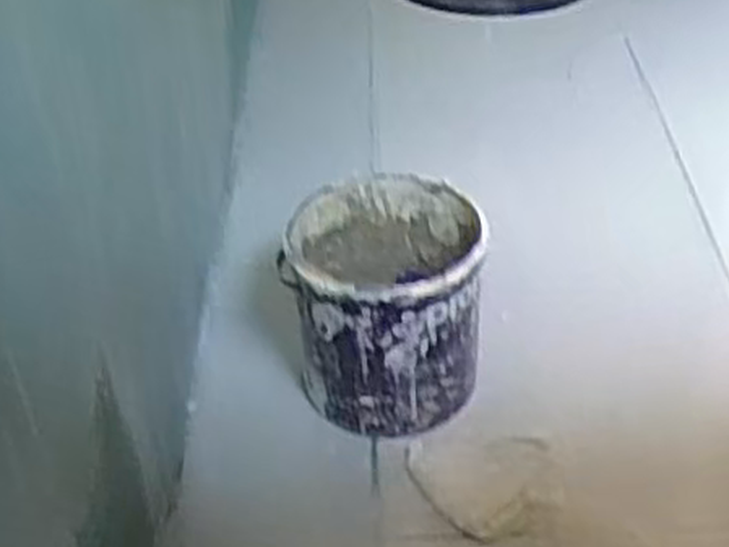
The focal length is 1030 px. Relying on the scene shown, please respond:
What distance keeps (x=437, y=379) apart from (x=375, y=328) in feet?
0.314

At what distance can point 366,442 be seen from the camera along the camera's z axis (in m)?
0.964

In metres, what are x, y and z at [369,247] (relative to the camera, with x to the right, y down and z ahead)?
(0.005, -0.026, 1.039)

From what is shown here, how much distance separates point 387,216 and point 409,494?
27.1 centimetres

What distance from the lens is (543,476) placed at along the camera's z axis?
90.8 centimetres

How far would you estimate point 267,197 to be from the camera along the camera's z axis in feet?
6.488

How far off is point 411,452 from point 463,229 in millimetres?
227

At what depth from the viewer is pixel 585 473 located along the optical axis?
0.900 meters

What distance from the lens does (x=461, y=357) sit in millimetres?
940

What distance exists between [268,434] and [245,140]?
3.188 feet

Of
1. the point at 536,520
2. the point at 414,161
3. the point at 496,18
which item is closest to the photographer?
the point at 536,520

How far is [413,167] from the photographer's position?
2020mm

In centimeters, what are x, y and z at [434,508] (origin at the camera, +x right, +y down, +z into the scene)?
(6.3, 21.3, 92.7)

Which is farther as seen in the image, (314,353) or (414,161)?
(414,161)

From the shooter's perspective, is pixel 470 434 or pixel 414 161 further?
pixel 414 161

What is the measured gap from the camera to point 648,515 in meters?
0.876

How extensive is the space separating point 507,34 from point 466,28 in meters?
0.067

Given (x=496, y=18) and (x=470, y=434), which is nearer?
(x=470, y=434)

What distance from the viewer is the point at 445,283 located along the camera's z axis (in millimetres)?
862

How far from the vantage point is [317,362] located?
0.962 meters

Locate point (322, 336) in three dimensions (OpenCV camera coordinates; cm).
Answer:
(-3.8, 5.8, 93.5)

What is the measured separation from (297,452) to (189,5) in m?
0.857

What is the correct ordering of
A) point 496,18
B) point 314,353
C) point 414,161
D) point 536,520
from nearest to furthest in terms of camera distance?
point 536,520
point 314,353
point 496,18
point 414,161
